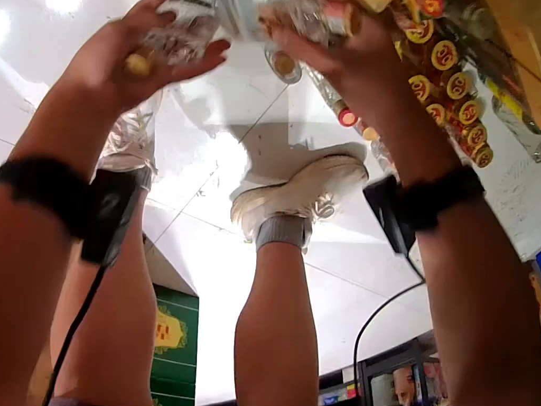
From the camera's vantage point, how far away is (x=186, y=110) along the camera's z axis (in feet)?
1.690

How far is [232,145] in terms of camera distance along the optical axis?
0.587m

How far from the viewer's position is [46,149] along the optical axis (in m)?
0.186

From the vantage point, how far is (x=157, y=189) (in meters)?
0.636

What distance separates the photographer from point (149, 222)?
70.9cm

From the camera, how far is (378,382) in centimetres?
169.3

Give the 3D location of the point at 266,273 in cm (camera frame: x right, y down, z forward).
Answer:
(-0.4, 11.8, 54.1)

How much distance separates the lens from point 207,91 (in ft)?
1.633

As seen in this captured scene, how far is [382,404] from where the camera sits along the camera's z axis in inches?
62.76

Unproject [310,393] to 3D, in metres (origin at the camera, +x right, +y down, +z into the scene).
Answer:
(0.071, 0.258, 0.396)

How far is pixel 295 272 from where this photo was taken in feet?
1.778
